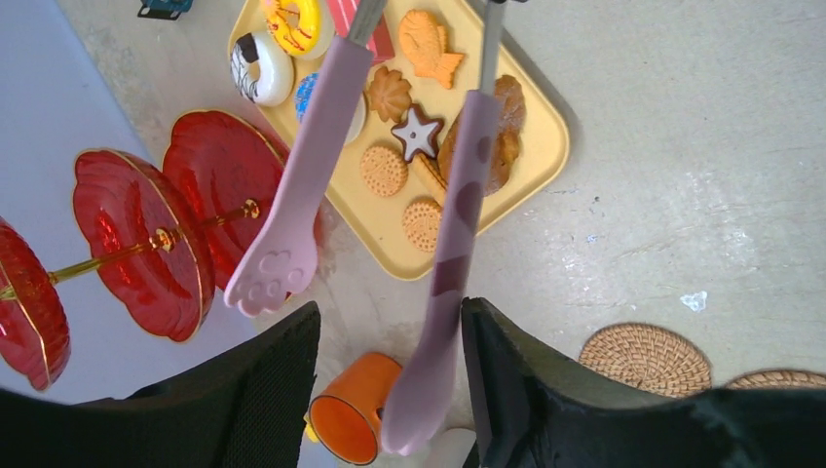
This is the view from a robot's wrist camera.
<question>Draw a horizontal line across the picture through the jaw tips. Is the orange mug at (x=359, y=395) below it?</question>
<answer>Yes.</answer>
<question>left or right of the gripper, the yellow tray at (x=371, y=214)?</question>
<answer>I'm going with left.</answer>
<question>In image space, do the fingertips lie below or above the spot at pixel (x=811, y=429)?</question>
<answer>In the photo, the fingertips are above the spot at pixel (x=811, y=429).</answer>
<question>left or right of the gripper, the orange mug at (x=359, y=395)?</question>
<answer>I'm going with left.</answer>
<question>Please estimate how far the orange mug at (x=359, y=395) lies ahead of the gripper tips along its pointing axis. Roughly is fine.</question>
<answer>8 cm from the fingertips.</answer>
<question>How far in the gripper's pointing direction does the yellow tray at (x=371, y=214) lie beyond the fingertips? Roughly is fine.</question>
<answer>About 22 cm.</answer>
